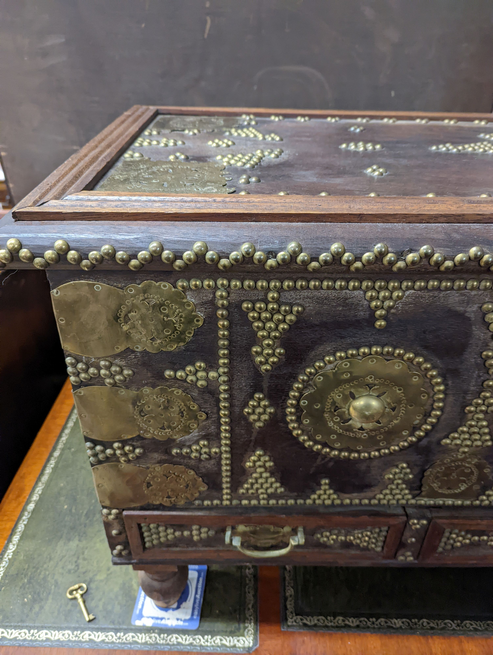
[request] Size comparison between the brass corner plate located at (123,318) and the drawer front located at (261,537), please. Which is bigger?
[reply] The drawer front.
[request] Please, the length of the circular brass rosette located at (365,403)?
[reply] 0.14 m.
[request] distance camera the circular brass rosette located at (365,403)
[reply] 0.44 m.
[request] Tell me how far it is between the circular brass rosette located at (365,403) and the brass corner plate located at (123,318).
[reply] 0.21 m.
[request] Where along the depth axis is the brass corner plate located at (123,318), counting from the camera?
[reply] 0.42 m.
